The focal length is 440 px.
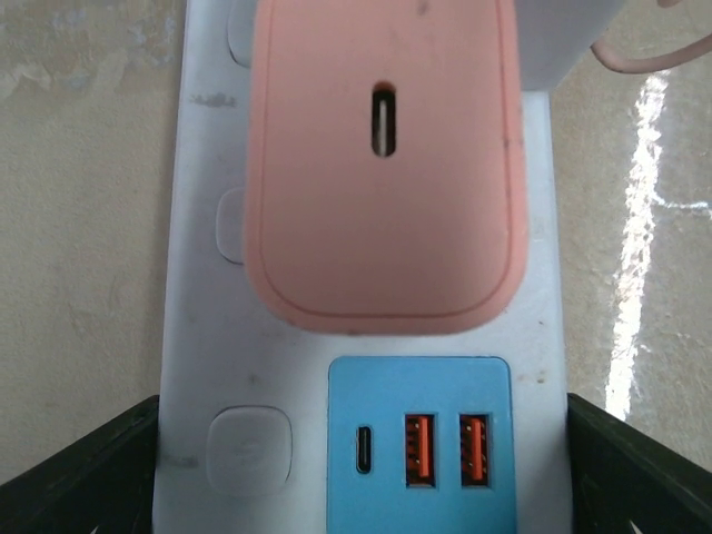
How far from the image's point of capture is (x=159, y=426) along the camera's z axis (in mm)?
79

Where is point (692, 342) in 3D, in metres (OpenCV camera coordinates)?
(0.094, 0.021, 0.120)

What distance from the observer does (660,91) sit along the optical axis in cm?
12.9

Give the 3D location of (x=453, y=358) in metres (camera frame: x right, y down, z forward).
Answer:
(0.018, 0.017, 0.080)

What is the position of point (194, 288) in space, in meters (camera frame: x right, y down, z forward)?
(-0.031, 0.004, 0.081)

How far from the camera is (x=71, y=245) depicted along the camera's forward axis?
144mm

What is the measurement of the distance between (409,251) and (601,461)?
53 millimetres

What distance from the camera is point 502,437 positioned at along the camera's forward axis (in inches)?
3.10

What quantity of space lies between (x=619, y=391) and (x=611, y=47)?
0.337ft

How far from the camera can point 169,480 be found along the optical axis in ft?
0.256

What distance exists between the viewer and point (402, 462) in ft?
0.254

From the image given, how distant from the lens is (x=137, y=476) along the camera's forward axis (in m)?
0.074

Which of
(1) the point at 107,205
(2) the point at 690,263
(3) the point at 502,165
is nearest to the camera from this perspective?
(3) the point at 502,165

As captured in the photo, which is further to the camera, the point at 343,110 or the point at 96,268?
the point at 96,268

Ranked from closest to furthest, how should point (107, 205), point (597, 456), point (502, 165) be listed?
point (502, 165), point (597, 456), point (107, 205)

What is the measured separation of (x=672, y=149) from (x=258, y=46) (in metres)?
0.127

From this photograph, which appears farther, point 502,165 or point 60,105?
point 60,105

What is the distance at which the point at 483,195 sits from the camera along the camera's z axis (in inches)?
2.06

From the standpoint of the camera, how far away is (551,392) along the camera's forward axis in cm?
8.1

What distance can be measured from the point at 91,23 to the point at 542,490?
194mm

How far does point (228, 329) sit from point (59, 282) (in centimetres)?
9.8

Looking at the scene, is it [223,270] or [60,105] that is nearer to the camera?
[223,270]
